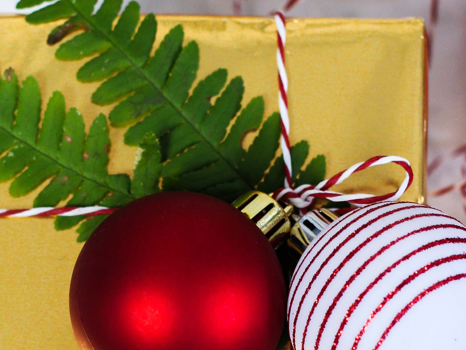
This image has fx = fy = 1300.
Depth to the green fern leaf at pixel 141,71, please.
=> It's 15.6 inches away.
